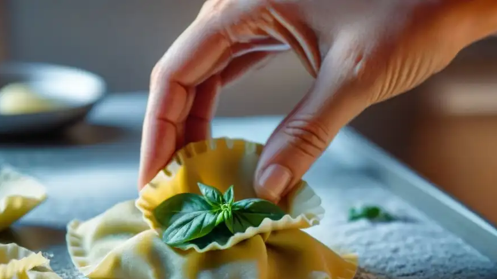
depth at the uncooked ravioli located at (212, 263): 0.490 m
